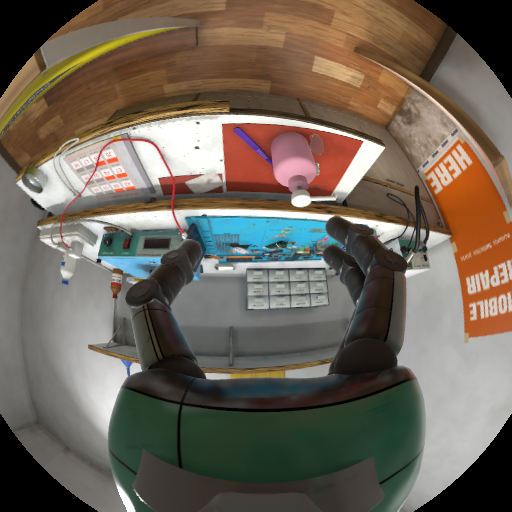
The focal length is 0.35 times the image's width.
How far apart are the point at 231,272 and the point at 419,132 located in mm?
1272

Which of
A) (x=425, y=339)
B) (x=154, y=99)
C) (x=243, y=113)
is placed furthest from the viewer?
(x=154, y=99)

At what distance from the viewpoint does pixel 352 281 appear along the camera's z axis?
9.6 cm

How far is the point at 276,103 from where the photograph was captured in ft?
2.006

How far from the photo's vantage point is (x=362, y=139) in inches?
9.84

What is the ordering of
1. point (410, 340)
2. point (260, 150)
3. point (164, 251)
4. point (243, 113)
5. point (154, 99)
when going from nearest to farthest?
point (243, 113), point (260, 150), point (164, 251), point (154, 99), point (410, 340)

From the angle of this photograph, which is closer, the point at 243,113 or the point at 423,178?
the point at 243,113

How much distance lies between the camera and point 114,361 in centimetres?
69.3

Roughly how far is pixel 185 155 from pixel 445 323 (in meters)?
1.126

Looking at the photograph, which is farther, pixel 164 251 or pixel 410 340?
pixel 410 340

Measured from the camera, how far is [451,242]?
0.458m

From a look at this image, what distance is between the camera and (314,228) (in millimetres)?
440

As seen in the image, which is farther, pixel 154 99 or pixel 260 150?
pixel 154 99

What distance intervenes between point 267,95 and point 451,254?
113.8cm

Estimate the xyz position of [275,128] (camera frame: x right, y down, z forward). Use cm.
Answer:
(3.3, -21.3, 25.0)

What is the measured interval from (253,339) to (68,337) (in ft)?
4.237

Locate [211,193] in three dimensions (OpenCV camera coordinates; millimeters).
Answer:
(-109, -153, 418)

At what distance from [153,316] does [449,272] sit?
990 millimetres

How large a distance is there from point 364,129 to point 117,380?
1928 mm

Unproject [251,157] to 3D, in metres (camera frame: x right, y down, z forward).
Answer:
(-0.009, -0.190, 0.314)

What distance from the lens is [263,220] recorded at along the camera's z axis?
40.1 cm

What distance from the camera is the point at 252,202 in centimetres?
36.4

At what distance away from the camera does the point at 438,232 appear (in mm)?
434
